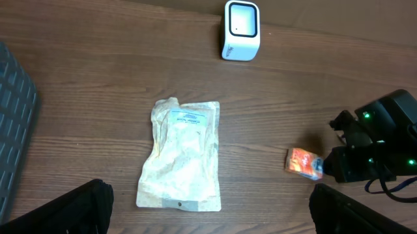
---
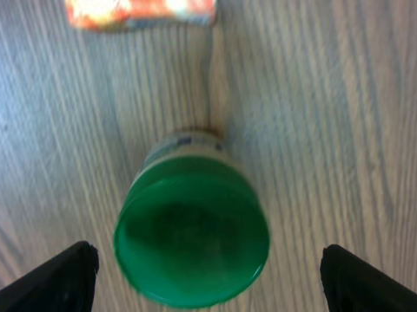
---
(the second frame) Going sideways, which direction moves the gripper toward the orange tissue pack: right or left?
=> Left
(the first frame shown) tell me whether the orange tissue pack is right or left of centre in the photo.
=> Right
